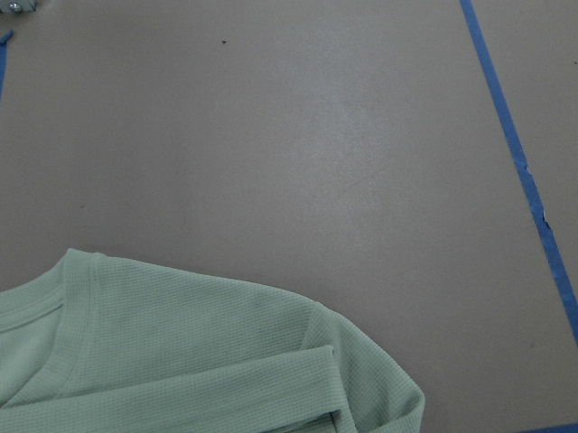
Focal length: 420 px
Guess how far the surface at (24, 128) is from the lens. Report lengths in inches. 12.7 in
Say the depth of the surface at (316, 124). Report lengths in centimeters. 32.5 cm
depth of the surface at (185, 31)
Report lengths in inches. 14.1 in
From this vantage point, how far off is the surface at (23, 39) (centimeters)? 35.2 cm
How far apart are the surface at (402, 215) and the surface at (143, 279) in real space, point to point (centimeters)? 18.5 cm
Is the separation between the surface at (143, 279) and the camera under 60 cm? Yes
